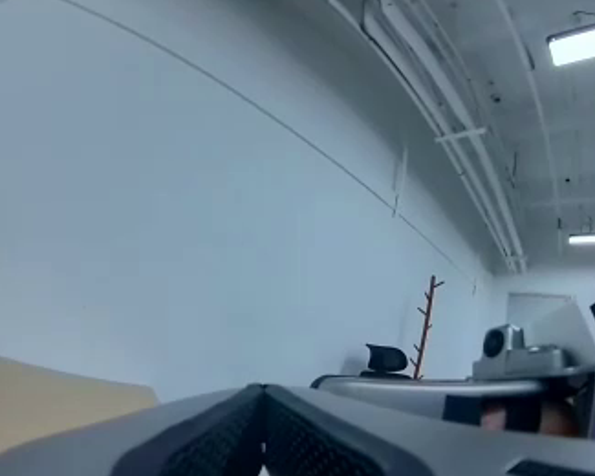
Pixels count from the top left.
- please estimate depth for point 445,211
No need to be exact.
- roughly 275 cm
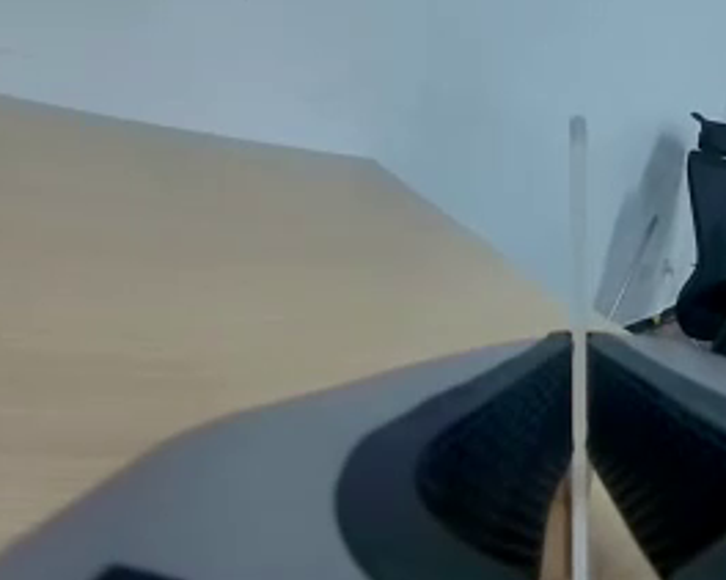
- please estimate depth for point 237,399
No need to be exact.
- roughly 28 cm
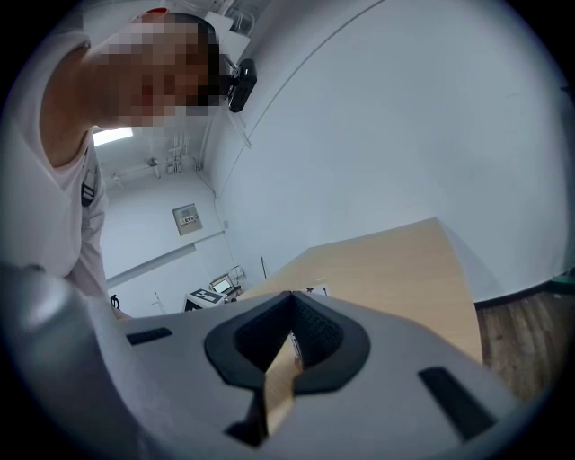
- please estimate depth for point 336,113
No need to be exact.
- roughly 66 cm
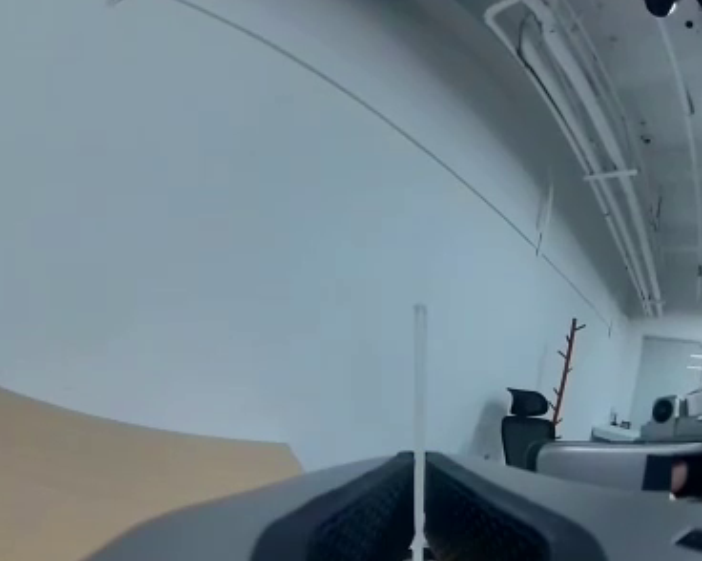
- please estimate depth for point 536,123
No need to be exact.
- roughly 176 cm
